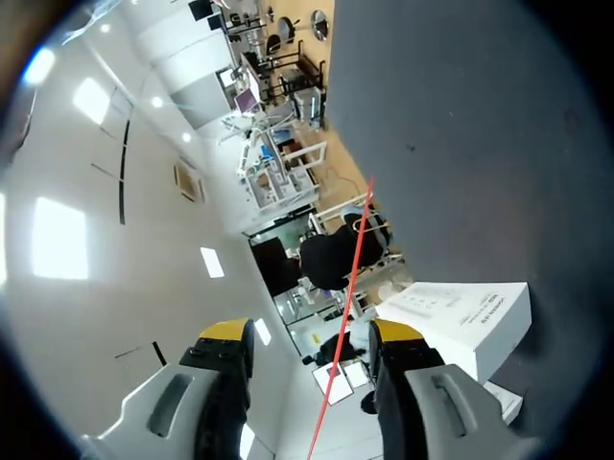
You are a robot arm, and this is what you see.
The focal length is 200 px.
spatial distance the spot at <185, 229> to the spot at <181, 104> (m)	3.63
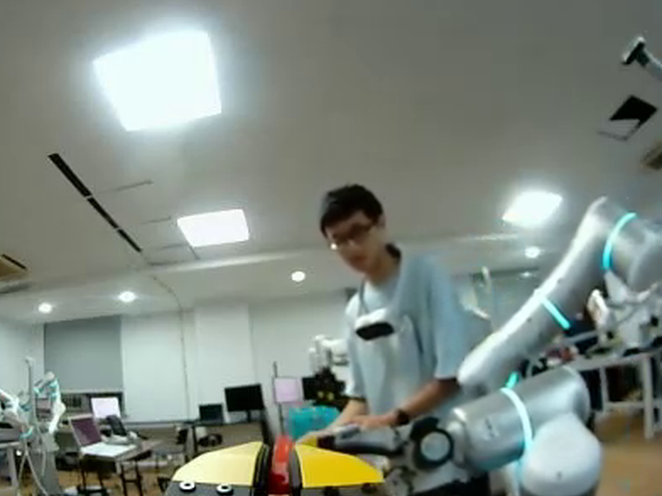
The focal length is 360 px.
spatial distance the spot at <108, 452> to the spot at <495, 242> (m)	4.73
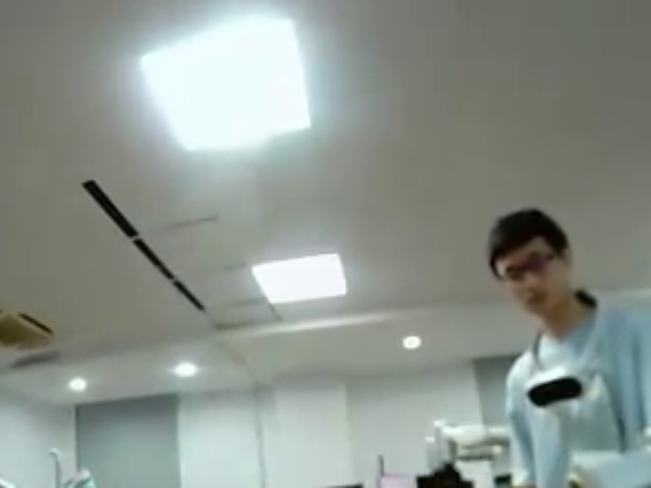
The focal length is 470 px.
spatial distance the spot at <137, 261> to the spot at <306, 339> (m)	1.77
